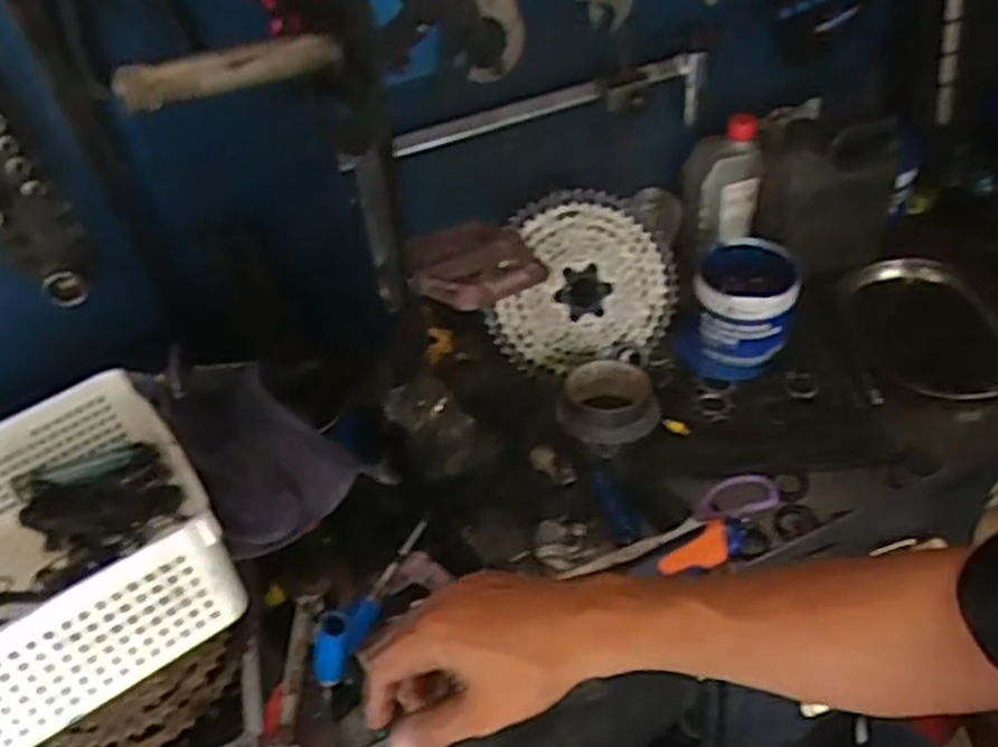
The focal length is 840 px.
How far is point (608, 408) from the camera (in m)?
0.826
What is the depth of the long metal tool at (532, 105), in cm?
86.2
